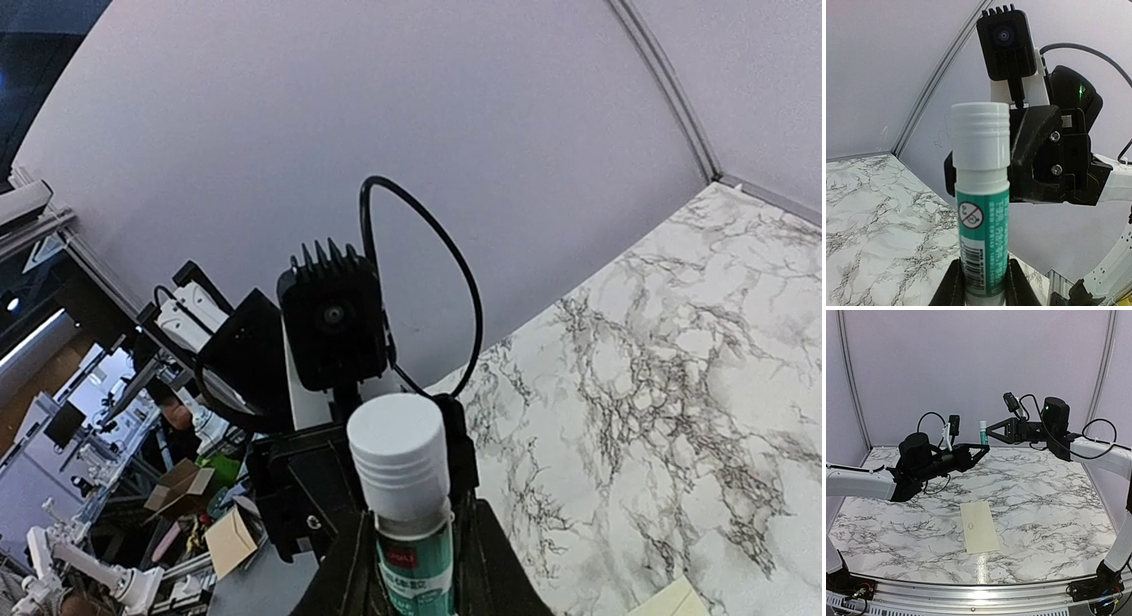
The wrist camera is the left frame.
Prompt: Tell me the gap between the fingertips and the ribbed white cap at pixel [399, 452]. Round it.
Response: roughly 0.03 metres

